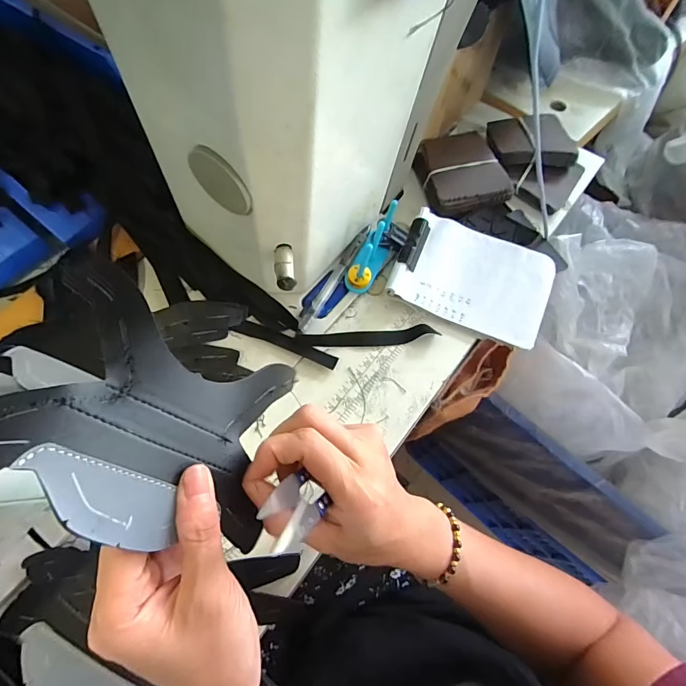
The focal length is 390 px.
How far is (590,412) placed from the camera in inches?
18.79

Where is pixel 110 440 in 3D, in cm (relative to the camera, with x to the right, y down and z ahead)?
(-9.9, 4.1, 16.6)

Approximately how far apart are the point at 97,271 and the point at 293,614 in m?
0.41

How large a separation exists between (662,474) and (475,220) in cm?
41.4

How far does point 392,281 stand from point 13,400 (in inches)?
11.42

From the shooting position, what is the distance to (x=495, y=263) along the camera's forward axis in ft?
1.27

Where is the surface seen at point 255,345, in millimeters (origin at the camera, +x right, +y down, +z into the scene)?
(-79, 3, 355)

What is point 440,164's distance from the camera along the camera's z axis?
0.42 meters

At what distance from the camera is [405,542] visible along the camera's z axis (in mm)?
233

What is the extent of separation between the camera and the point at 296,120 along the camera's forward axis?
0.19m

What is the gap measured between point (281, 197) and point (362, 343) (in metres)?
0.16

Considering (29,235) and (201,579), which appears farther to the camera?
(29,235)

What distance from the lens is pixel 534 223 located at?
1.353 feet

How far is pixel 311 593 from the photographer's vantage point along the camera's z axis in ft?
1.41

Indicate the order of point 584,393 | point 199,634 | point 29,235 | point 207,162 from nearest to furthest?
point 199,634, point 207,162, point 29,235, point 584,393

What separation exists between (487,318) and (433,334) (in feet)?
0.18

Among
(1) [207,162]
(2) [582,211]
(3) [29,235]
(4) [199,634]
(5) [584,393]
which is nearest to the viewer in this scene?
(4) [199,634]

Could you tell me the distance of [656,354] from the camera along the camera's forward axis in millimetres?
515

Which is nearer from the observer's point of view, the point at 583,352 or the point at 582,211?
the point at 583,352

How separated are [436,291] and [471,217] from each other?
0.330 ft

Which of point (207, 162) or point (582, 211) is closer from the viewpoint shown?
point (207, 162)

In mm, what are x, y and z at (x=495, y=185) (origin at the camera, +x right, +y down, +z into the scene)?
(162, -167, 415)

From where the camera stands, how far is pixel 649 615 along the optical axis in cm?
40.2
